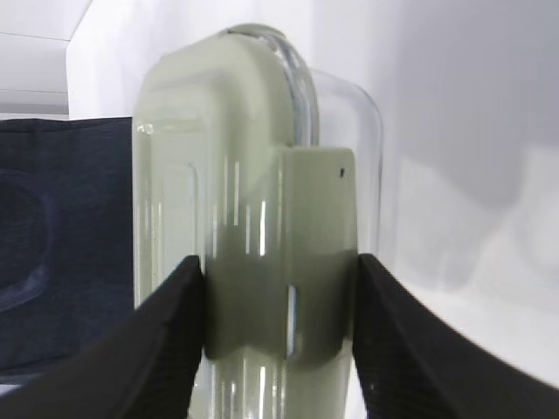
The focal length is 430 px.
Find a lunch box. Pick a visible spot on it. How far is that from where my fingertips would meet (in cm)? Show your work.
Where the fingertips would meet: at (277, 283), depth ≈ 12.1 cm
Lunch box: at (236, 157), depth ≈ 10.4 cm
Forward = object depth - fingertip depth = 10.4 - 12.1 = -1.7 cm
Right of the fingertips ≈ -1.0 cm
Down from the fingertips ≈ -3.4 cm
Straight-line distance = sqrt(forward^2 + right^2 + down^2) = sqrt((-1.7)^2 + (-1.0)^2 + (-3.4)^2) = 3.9 cm
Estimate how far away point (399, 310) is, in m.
0.09
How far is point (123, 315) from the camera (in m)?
0.37
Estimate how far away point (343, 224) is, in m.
0.10
